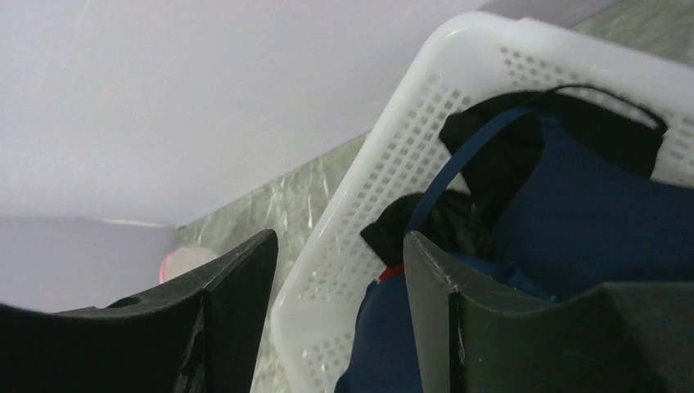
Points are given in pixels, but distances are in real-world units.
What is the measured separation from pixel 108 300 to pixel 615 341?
919 mm

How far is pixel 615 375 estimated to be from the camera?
0.034 m

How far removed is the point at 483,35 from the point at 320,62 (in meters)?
0.147

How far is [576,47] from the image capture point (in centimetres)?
20.0

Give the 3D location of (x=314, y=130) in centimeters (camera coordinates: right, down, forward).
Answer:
(-4.9, -8.1, 44.9)

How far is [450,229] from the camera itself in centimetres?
26.5

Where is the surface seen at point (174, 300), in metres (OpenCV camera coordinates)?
(-0.038, 0.022, 0.075)

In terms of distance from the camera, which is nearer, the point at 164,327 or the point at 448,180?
the point at 164,327

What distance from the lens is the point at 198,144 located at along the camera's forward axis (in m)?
0.461

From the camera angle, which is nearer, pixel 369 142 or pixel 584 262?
pixel 584 262

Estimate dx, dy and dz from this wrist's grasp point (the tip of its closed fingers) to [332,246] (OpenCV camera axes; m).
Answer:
(-0.014, 0.030, 0.193)

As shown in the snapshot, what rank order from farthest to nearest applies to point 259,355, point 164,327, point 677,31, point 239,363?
point 259,355 → point 677,31 → point 239,363 → point 164,327

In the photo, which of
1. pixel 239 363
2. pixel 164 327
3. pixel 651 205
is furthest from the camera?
pixel 651 205

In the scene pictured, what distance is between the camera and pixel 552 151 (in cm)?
24.6

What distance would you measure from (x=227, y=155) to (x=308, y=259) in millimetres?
237

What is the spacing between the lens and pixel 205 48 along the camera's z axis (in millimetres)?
295

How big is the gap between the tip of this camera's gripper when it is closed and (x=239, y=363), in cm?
6.3

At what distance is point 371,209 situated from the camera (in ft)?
1.096

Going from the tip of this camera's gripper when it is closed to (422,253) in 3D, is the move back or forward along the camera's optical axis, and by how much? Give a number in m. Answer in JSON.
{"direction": "back", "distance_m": 0.037}

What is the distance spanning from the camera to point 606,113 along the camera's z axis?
214mm

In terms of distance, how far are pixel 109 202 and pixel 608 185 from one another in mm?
754

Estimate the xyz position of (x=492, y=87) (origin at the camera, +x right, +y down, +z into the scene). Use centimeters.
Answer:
(11.2, -8.6, 28.4)

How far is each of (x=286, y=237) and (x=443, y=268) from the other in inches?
18.29

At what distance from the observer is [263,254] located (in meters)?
0.128

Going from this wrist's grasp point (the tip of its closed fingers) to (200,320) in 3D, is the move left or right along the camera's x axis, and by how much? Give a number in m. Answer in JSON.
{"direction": "left", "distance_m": 0.027}

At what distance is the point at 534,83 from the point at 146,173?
53.2 centimetres

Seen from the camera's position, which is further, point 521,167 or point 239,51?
point 239,51
